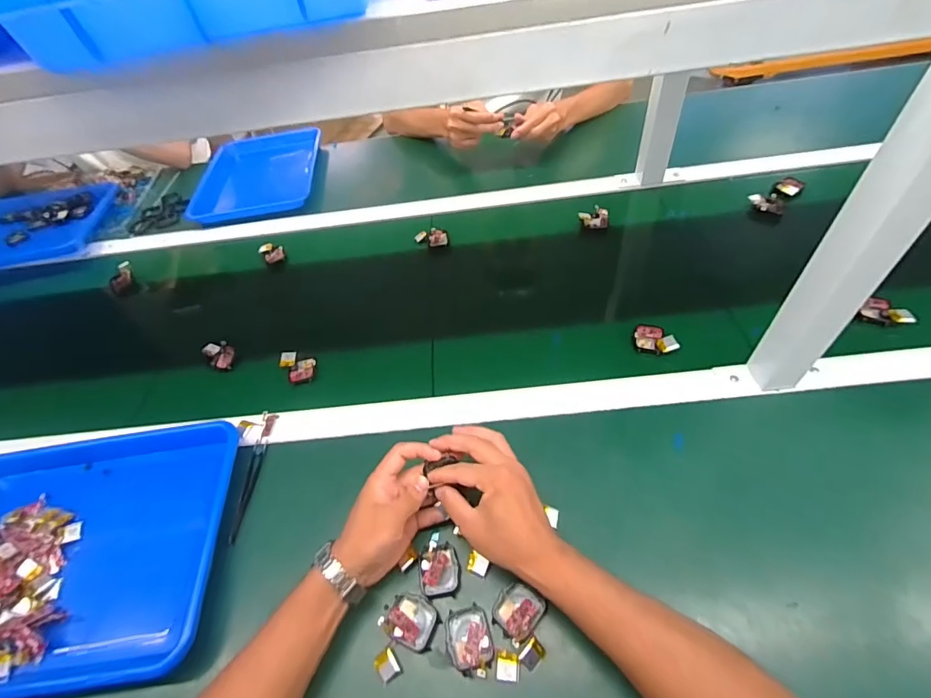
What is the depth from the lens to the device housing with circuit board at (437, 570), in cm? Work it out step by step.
Edge pixels: (440, 544), (440, 597)
Physical size parallel to the image plane ≈ 5.3 cm
Apparent size = 597 − 544 = 53 px
Focal length ≈ 450 px
Distance from the camera = focal length × physical size / apparent size = 450 × 5.3 / 53 = 45.0 cm
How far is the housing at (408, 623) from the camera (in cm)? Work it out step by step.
Edge pixels: (384, 609), (435, 632)
Physical size parallel to the image plane ≈ 5.2 cm
Apparent size = √((435 − 384)² + (632 − 609)²) = 56 px
Distance from the camera = focal length × physical size / apparent size = 450 × 5.2 / 56 = 41.8 cm
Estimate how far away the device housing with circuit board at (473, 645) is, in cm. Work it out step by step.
Edge pixels: (472, 605), (472, 676)
Physical size parallel to the image plane ≈ 6.3 cm
Apparent size = 676 − 605 = 71 px
Distance from the camera = focal length × physical size / apparent size = 450 × 6.3 / 71 = 39.9 cm
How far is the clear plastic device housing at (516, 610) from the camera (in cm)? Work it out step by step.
Edge pixels: (535, 591), (503, 633)
Physical size parallel to the image plane ≈ 4.9 cm
Apparent size = √((535 − 503)² + (633 − 591)²) = 53 px
Distance from the camera = focal length × physical size / apparent size = 450 × 4.9 / 53 = 41.6 cm
